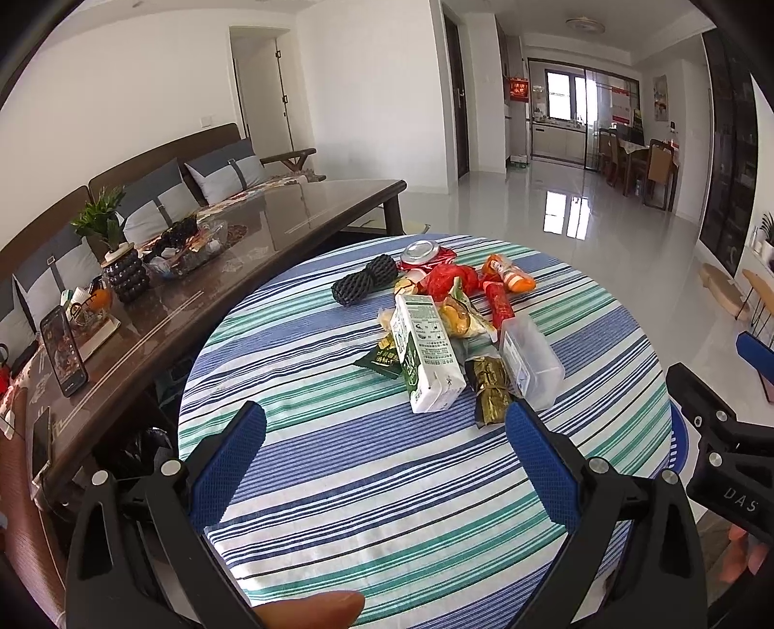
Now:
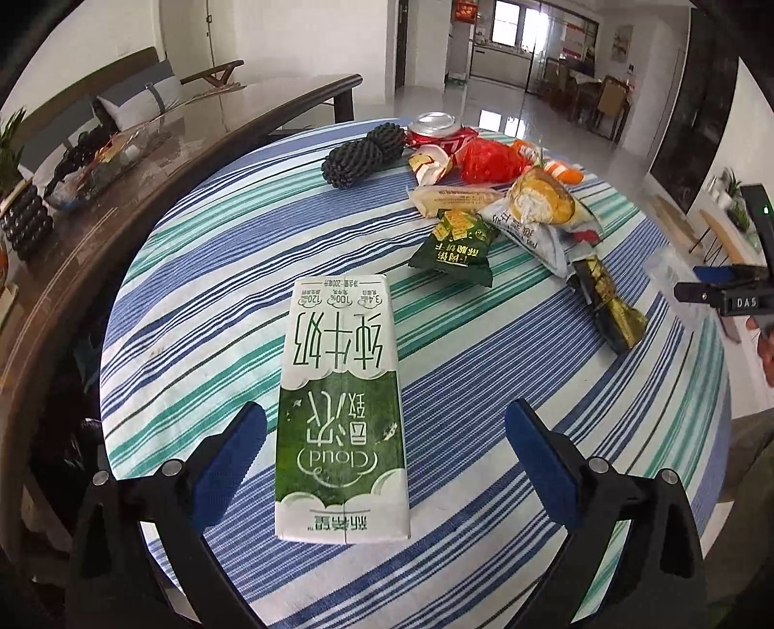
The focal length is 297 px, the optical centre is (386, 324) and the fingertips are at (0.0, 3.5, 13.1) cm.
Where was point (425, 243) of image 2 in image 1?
[373, 350]
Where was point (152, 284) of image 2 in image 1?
[224, 351]
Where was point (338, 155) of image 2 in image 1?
[339, 285]
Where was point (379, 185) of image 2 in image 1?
[370, 304]
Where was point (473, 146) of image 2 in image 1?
[433, 274]
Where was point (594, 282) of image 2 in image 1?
[476, 377]
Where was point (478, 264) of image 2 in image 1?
[398, 365]
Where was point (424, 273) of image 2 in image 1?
[365, 368]
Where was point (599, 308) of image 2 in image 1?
[477, 395]
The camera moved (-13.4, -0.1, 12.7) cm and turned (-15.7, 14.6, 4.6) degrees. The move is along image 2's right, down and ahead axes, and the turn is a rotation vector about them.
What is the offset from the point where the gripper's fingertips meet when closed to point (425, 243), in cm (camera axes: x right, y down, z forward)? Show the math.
In image 1: (373, 350)
Lens distortion: small
Without the rotation = (373, 350) rotated by (15.7, -14.6, -4.6) degrees = (292, 271)
Disparity in x = 292 - 425 = -133 px
Pixels from centre = 292 - 386 = -94 px
Depth = (focal length * move right - pixels from centre * move ahead) / disparity = (297 * (-13.4) - (-94) * 12.7) / (-133) = (-3979.8 - (-1193.8)) / (-133) = -2786 / (-133) = 20.9 cm
Right of the camera: about 2.8 cm
Down from the camera: about -5.9 cm
From the fingertips = (right, down, depth) - fingertips = (2.8, -5.9, 20.9) - (0.0, 3.5, 13.1) = (2.8, -9.4, 7.8) cm
Between the fingers? no
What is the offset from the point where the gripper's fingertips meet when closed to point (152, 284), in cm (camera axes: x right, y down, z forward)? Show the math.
In image 1: (224, 351)
Lens distortion: too large to triangulate
Depth by eye: about 19.4 cm
Right of the camera: about -20.0 cm
Down from the camera: about -3.4 cm
From the fingertips = (right, down, depth) - fingertips = (-20.0, -3.4, 19.4) - (0.0, 3.5, 13.1) = (-20.0, -6.9, 6.3) cm
Between the fingers? no
